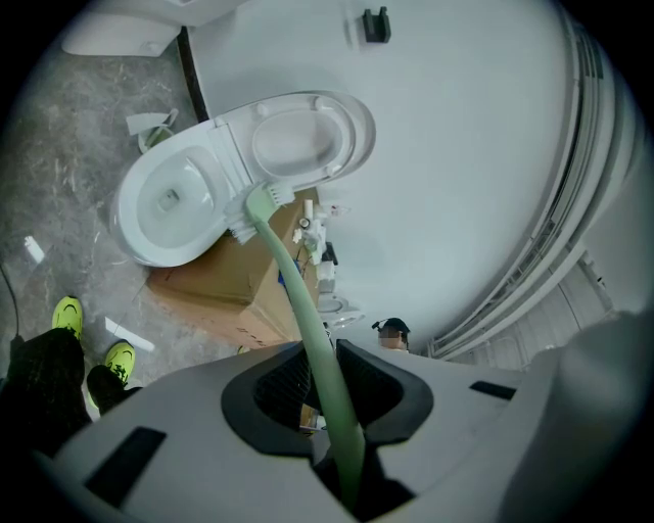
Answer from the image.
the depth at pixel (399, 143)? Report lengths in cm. 63.2 cm.
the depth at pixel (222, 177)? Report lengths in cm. 51.5 cm.
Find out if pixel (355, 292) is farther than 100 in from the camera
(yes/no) No.
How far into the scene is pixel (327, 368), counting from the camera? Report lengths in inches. 3.5 in.
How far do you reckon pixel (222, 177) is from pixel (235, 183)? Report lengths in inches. 2.5 in.
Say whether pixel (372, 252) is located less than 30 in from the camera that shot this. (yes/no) No.
